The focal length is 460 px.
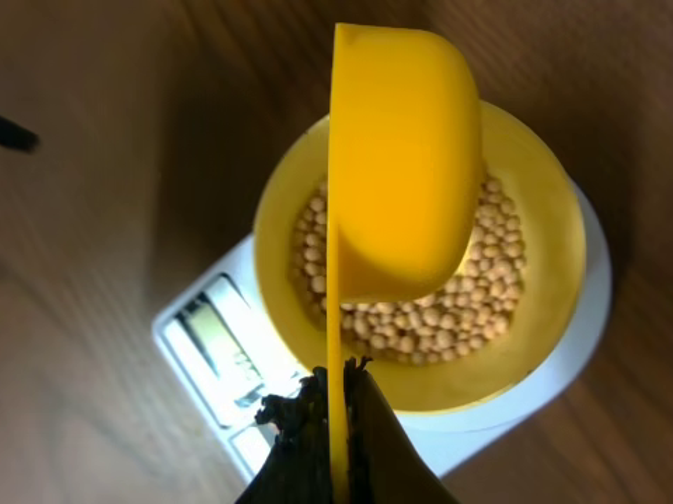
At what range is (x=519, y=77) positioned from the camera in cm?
24.3

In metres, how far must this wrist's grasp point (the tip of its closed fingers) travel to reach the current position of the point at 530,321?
0.112

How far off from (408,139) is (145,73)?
0.820ft

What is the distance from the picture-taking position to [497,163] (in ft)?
0.601

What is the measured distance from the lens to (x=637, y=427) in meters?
0.222

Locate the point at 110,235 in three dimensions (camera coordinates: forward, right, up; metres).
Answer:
(0.280, -0.142, 0.010)

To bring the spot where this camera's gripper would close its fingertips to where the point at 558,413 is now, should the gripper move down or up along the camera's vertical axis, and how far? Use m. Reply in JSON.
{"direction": "down", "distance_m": 0.047}

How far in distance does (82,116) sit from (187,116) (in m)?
0.077

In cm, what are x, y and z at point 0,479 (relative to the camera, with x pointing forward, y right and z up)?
(28.5, -21.6, -14.7)

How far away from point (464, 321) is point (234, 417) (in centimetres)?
13.6

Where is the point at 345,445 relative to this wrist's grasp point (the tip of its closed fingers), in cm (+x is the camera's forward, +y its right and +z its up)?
(-2.6, 0.4, 0.5)

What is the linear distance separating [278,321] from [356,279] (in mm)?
93

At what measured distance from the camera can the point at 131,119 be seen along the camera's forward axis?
0.282 m

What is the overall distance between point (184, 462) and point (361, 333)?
0.146 metres

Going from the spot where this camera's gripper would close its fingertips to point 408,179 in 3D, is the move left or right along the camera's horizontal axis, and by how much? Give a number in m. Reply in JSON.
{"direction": "right", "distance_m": 0.017}

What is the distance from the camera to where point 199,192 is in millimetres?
269

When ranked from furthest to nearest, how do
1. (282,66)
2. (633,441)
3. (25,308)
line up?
(25,308)
(282,66)
(633,441)

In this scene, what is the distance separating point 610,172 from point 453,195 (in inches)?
7.08

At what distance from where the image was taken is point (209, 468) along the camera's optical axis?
259 millimetres

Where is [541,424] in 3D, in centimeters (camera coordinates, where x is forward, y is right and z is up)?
(23.0, 10.3, -8.7)

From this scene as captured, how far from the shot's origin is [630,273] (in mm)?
228

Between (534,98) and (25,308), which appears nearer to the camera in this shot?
(534,98)

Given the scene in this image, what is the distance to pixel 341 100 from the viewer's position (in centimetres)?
9.3

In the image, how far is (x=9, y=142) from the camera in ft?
0.555

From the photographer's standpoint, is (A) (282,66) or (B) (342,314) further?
(A) (282,66)

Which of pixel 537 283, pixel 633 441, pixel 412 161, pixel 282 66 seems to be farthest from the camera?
pixel 282 66

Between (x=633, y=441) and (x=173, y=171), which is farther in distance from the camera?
(x=173, y=171)
